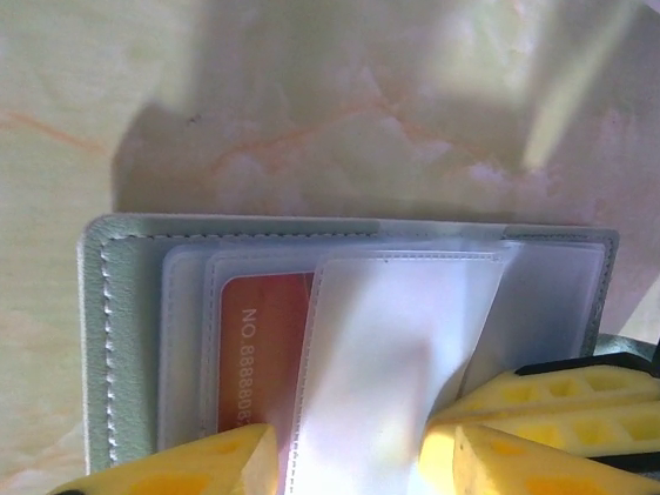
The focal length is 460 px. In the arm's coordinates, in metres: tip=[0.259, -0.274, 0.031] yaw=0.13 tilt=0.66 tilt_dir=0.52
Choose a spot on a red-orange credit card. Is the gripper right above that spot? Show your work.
Red-orange credit card: at (262, 347)
Where the gripper would land: (338, 397)
Error right in the picture ≈ -0.018 m
Error up in the picture ≈ 0.017 m
Picture right, in the arm's axes = (cos(yaw), sin(yaw)) = (cos(0.13), sin(0.13)) = (0.992, 0.130)
Picture up, in the arm's axes = (-sin(yaw), cos(yaw)) = (-0.130, 0.992)
Move = error right * picture right + error up * picture up = -0.018 * (0.992, 0.130) + 0.017 * (-0.130, 0.992) = (-0.020, 0.015) m
Target = tip + move = (0.259, -0.274) + (-0.020, 0.015) = (0.239, -0.259) m
Length of the move = sqrt((-0.020)^2 + 0.015^2) = 0.025 m
Lined up (within 0.02 m)? 0.025 >= 0.02, so no
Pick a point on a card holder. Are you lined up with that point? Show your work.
Card holder: at (122, 347)
Where the gripper would land: (338, 397)
Error right in the picture ≈ -0.041 m
Error up in the picture ≈ 0.023 m
Picture right, in the arm's axes = (cos(yaw), sin(yaw)) = (cos(0.13), sin(0.13)) = (0.992, 0.130)
Picture up, in the arm's axes = (-sin(yaw), cos(yaw)) = (-0.130, 0.992)
Move = error right * picture right + error up * picture up = -0.041 * (0.992, 0.130) + 0.023 * (-0.130, 0.992) = (-0.044, 0.017) m
Target = tip + move = (0.259, -0.274) + (-0.044, 0.017) = (0.215, -0.257) m
Length of the move = sqrt((-0.044)^2 + 0.017^2) = 0.047 m
Lined up (within 0.02 m)? 0.047 >= 0.02, so no
